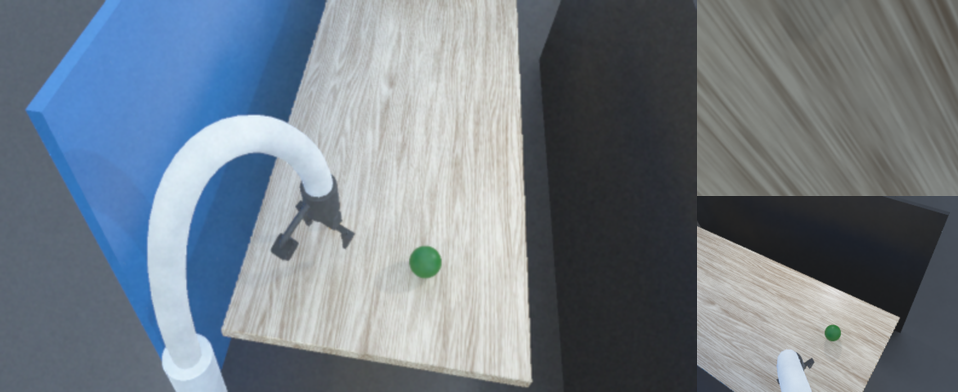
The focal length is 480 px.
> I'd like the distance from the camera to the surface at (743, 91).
0.138 m
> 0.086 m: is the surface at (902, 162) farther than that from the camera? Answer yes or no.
Yes
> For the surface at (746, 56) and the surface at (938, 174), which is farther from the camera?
The surface at (938, 174)
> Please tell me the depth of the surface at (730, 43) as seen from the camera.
0.129 m
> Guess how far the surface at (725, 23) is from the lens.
0.125 m
